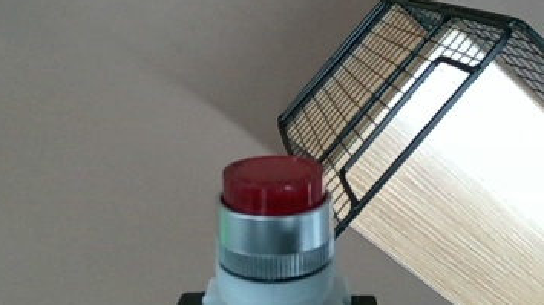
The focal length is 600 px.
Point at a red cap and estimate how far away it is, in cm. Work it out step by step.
Position in the image: (261, 186)
Endpoints: (224, 186), (322, 186)
Span in pixels = 322 - 224 = 98 px
True span ~ 2.2 cm
Distance from the camera = focal length * true span / span in pixels = 600 * 2.2 / 98 = 13.5 cm
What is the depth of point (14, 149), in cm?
52.6
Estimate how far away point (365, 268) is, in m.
0.601
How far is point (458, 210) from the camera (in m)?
0.422
